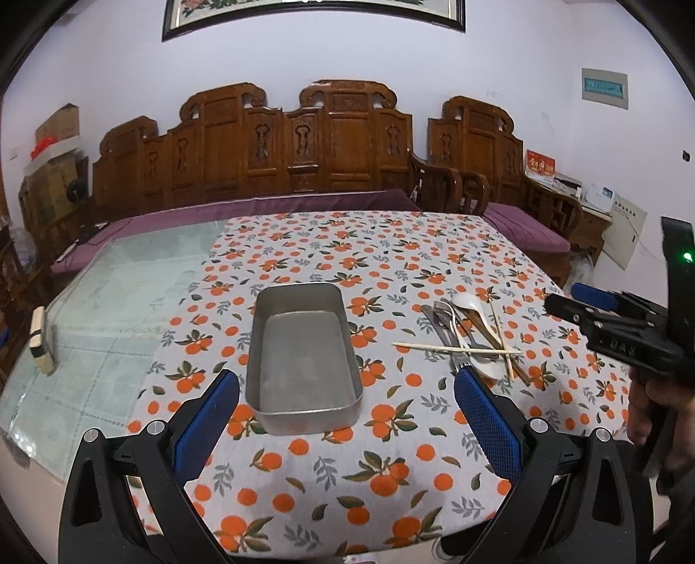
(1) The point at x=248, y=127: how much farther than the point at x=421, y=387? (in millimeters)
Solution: 839 millimeters
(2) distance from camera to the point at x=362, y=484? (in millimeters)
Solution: 219 millimeters
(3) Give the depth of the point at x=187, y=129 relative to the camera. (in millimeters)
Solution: 1099 millimeters
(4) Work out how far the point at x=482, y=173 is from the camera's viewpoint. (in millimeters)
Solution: 1366 millimeters
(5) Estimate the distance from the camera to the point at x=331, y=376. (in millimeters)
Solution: 329 millimeters
